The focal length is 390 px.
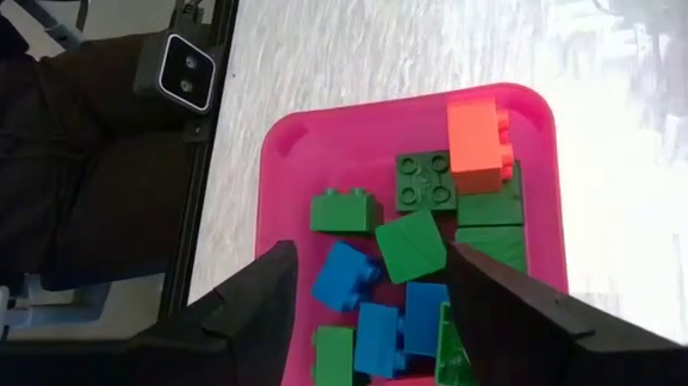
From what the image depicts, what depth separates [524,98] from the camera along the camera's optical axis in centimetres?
15.8

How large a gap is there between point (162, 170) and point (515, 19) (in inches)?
20.61

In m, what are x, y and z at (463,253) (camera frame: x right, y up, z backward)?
(0.031, -0.015, -0.101)

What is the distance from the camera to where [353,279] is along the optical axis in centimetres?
20.2

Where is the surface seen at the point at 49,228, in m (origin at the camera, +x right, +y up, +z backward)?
(-0.460, -0.055, -0.593)

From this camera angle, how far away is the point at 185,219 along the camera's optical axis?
0.952 ft

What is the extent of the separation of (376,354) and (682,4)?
0.756 feet

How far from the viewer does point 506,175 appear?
168mm

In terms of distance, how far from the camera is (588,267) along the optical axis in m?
0.19

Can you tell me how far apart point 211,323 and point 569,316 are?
0.06 metres

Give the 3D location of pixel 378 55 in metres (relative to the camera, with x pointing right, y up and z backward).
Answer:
(0.023, 0.091, -0.256)

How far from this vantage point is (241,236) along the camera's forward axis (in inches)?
10.66

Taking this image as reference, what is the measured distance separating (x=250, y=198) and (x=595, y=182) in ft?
0.68

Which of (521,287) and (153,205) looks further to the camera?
(153,205)

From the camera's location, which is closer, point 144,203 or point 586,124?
point 586,124

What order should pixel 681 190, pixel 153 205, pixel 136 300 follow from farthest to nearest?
pixel 136 300 > pixel 153 205 > pixel 681 190

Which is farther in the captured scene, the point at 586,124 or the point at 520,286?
the point at 586,124

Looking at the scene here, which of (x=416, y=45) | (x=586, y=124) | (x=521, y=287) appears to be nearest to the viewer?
(x=521, y=287)

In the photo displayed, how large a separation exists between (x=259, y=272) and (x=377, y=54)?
0.688 ft

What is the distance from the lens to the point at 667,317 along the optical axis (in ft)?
0.57

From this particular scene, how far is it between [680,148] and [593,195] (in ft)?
0.14

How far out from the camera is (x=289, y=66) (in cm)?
28.4

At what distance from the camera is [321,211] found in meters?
0.21
